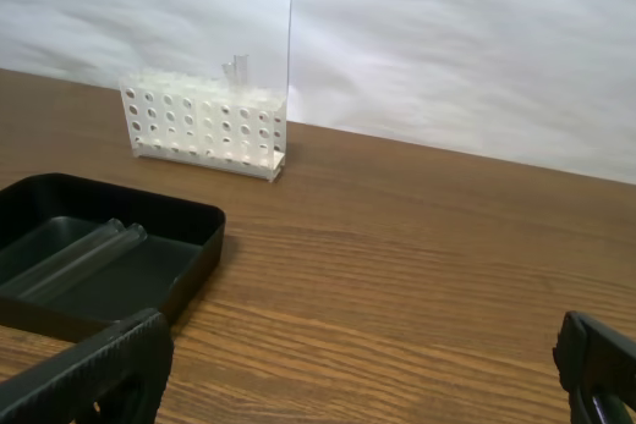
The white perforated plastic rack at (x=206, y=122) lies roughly 42.9cm from the fingertips.
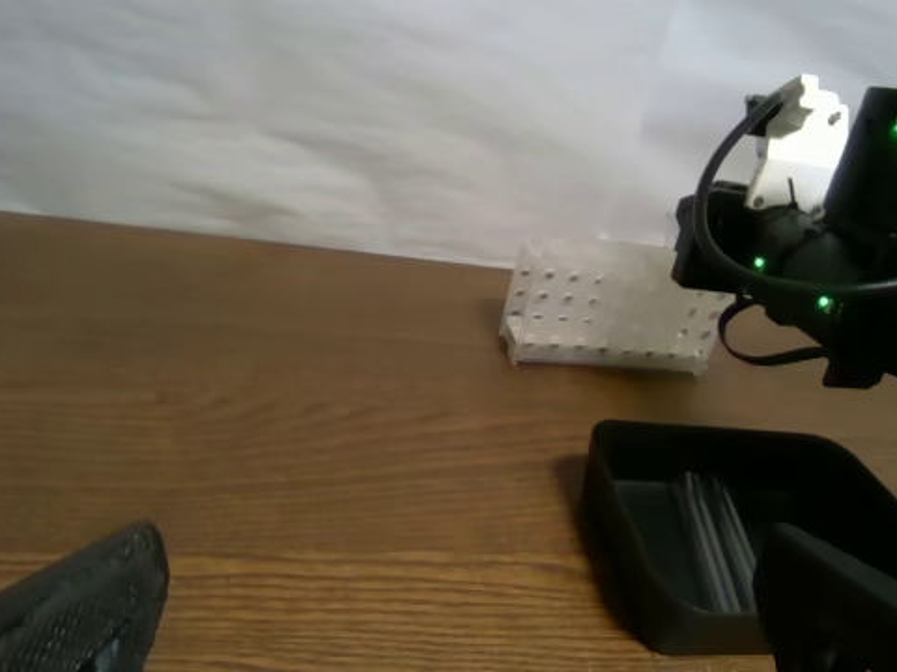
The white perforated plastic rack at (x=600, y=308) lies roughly 41.9cm from the fingertips.
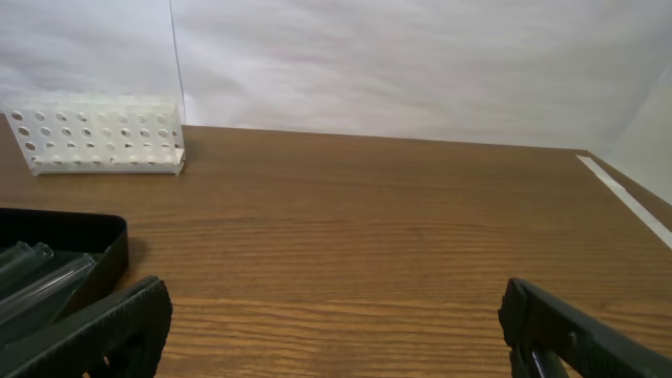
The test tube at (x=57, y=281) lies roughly 32.3cm from the fingertips.
